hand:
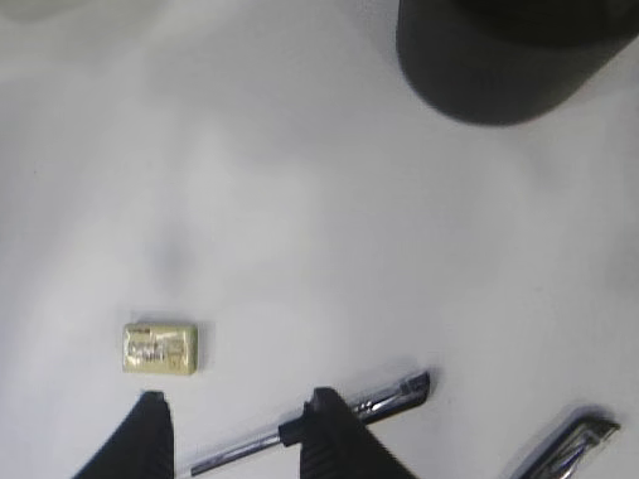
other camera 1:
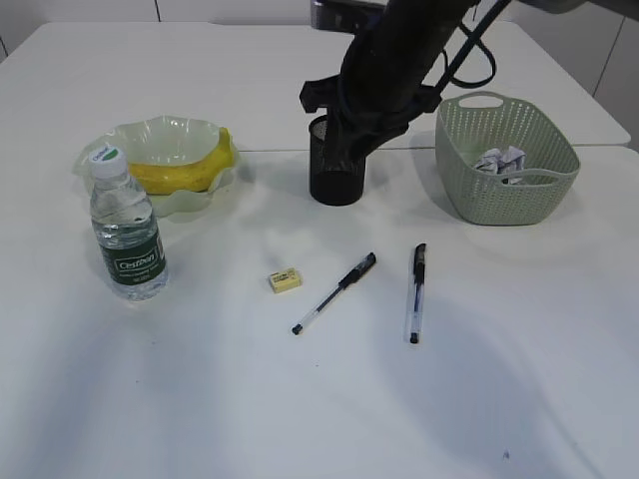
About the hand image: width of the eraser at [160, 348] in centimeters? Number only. 2.4
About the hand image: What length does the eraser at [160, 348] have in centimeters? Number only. 3.7
